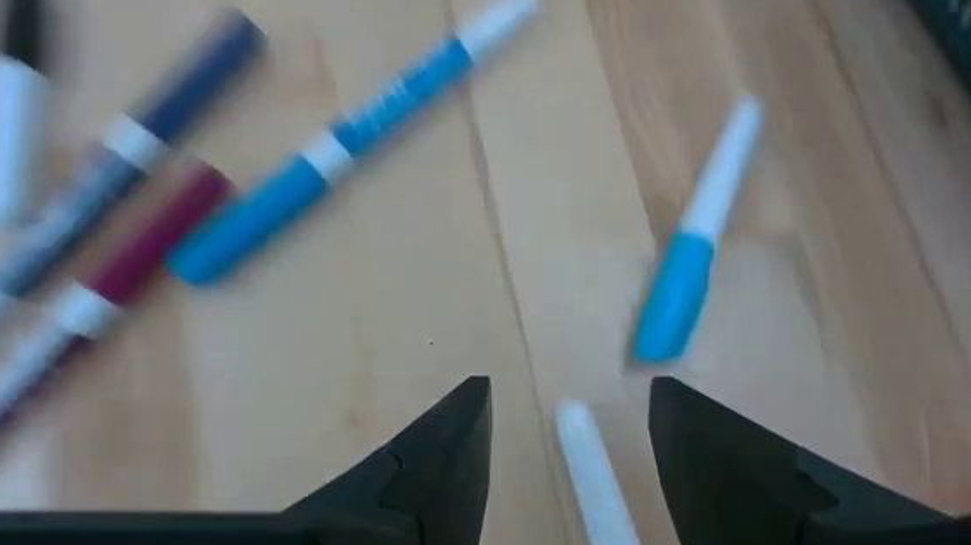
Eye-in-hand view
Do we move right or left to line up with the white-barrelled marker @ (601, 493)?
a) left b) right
b) right

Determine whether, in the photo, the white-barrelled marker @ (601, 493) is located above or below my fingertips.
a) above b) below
b) below

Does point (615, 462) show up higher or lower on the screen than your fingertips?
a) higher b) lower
b) lower

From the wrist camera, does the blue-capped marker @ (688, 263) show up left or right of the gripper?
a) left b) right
b) right

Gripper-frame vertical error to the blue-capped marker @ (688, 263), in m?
Up 0.011 m

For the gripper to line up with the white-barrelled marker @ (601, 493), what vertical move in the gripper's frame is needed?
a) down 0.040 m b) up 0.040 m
a) down 0.040 m

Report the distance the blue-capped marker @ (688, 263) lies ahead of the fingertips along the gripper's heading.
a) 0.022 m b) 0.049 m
b) 0.049 m

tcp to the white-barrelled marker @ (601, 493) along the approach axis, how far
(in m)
0.019 m

